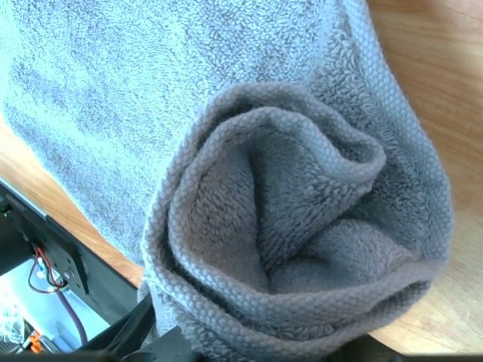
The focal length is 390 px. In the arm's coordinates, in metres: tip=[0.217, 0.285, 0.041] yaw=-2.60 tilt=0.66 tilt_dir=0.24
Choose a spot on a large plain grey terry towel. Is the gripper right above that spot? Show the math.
Large plain grey terry towel: at (234, 130)
Going straight down, the gripper lands at: (310, 244)
Error right in the picture ~ 0.004 m
Error up in the picture ~ 0.070 m
Picture right, in the arm's axes = (cos(yaw), sin(yaw)) = (cos(-2.60), sin(-2.60)) = (-0.857, -0.516)
Picture up, in the arm's axes = (-sin(yaw), cos(yaw)) = (0.516, -0.857)
Move = error right * picture right + error up * picture up = 0.004 * (-0.857, -0.516) + 0.070 * (0.516, -0.857) = (0.033, -0.062) m
New position = tip + move = (0.217, 0.285) + (0.033, -0.062) = (0.250, 0.223) m
Length of the move = sqrt(0.033**2 + (-0.062)**2) = 0.070 m
Lined up (within 0.02 m)? 0.070 >= 0.02, so no
